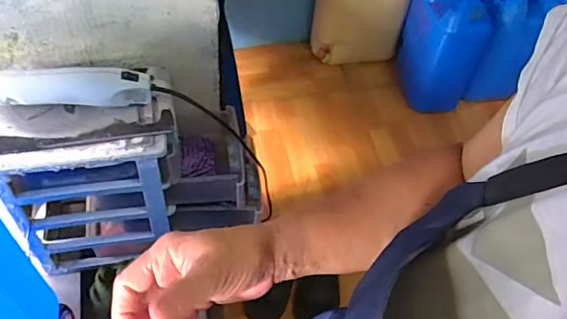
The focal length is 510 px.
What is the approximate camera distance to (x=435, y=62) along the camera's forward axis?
5.968 feet

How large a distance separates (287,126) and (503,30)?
0.80 meters

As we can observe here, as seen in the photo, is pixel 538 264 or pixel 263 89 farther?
pixel 263 89

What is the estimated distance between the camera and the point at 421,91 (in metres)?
1.93

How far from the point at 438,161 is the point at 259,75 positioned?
1655mm

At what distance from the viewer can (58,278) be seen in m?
0.75

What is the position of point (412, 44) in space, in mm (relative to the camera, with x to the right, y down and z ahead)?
(438, -389, 1790)

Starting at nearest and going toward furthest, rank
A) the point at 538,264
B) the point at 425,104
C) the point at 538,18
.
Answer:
the point at 538,264 → the point at 538,18 → the point at 425,104

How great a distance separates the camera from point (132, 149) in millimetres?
602

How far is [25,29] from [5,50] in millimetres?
43

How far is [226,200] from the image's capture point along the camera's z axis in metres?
0.72

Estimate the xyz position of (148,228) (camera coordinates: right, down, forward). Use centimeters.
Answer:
(-19.8, 10.2, 73.3)

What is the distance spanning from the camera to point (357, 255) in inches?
15.88

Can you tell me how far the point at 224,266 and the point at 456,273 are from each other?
149 mm

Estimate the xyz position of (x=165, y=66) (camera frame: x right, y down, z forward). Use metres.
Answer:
(-0.165, -0.129, 0.711)

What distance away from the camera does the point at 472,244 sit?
267 mm

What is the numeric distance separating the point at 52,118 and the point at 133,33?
151 mm

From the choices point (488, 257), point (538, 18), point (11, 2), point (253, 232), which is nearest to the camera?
point (488, 257)

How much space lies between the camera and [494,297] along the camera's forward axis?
0.25m

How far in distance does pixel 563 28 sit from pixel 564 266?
162 mm

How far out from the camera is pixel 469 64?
1845 millimetres

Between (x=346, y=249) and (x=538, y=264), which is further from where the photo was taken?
(x=346, y=249)

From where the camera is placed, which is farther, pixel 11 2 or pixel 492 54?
pixel 492 54
